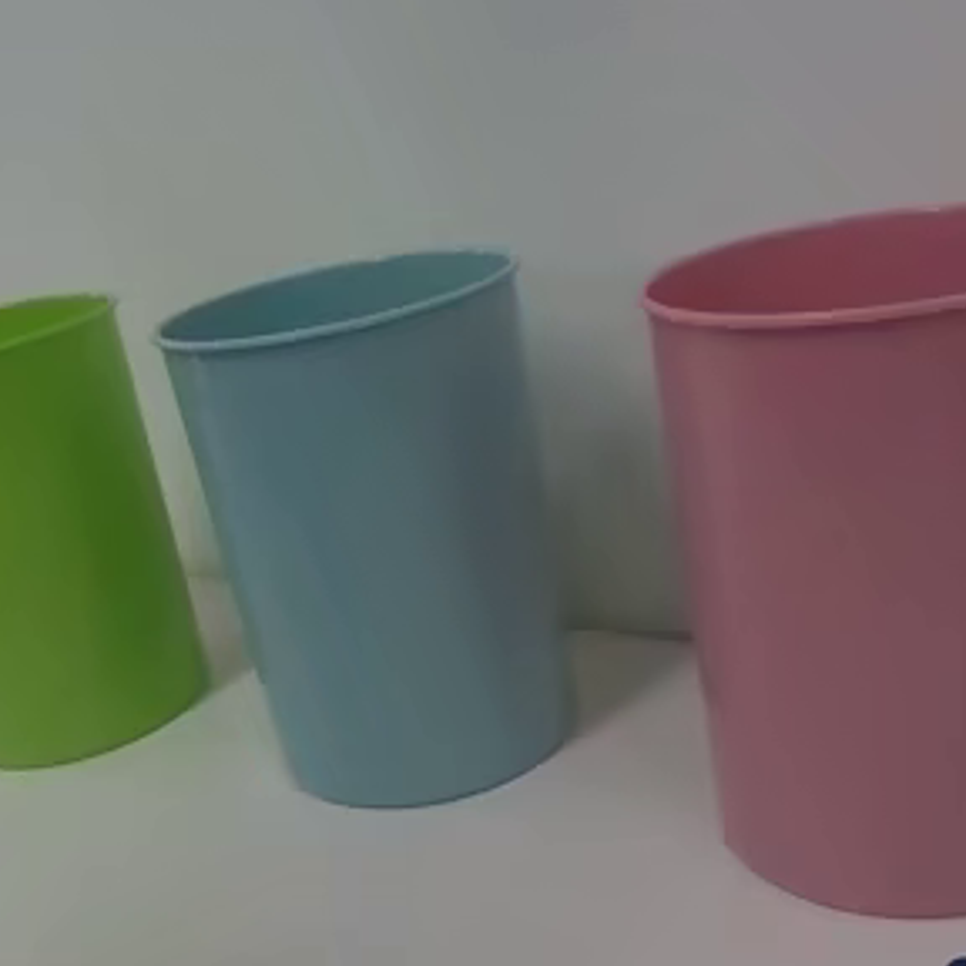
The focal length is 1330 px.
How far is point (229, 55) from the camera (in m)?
0.728
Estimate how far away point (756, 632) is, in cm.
46.0
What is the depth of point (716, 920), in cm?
49.2
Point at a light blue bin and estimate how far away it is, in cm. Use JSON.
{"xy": [373, 491], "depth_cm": 53.8}
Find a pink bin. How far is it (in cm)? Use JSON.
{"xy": [900, 501], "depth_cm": 41.2}
